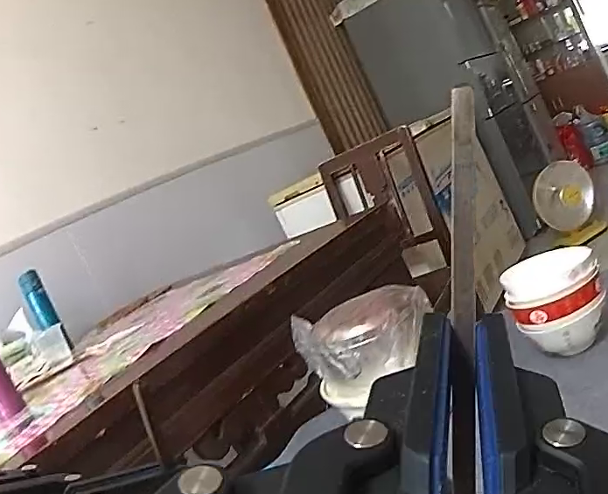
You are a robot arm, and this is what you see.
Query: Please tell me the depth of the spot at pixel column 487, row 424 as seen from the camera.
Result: 0.08 m.
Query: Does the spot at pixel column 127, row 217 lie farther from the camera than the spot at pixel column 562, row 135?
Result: No.
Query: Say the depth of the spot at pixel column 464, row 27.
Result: 2.91 m.
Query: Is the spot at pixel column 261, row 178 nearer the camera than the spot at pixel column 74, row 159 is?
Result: No.
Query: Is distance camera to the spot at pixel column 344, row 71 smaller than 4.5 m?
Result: Yes.
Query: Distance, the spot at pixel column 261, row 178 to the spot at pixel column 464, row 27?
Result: 1.60 m.
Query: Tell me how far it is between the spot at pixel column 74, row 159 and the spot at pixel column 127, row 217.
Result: 0.27 m.
